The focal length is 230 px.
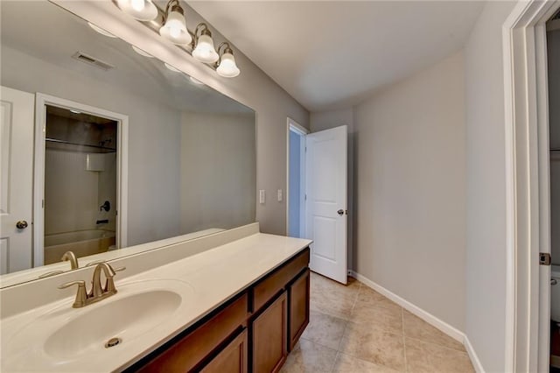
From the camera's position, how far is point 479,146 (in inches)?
59.1

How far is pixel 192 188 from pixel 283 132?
136 centimetres

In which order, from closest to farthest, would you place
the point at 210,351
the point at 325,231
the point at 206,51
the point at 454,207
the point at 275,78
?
the point at 210,351 → the point at 206,51 → the point at 454,207 → the point at 275,78 → the point at 325,231

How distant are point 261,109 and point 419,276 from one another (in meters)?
2.21

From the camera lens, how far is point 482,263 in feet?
4.75

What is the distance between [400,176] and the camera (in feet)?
7.86

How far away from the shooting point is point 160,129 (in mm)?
1298

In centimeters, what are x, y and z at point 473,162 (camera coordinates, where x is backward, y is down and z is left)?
(-160, -17, -137)

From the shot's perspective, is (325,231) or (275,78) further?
(325,231)

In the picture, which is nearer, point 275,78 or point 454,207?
point 454,207

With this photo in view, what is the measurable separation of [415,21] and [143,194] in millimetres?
2045

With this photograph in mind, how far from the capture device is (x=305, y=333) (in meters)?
1.90

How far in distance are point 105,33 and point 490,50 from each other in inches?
80.3

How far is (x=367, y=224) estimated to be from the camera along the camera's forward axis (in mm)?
2848

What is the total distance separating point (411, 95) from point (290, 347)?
8.09 feet

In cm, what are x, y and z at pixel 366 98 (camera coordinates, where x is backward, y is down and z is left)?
(-283, -110, -108)

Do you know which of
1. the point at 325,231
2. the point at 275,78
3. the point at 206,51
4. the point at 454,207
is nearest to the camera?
the point at 206,51

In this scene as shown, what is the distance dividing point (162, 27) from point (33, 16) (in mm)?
501

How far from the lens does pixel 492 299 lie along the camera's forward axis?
1294mm

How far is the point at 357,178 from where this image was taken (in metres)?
3.02

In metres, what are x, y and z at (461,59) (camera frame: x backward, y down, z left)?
(-1.83, -1.02, -1.47)

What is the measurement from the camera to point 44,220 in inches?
34.0

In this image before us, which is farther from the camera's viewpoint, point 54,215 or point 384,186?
point 384,186
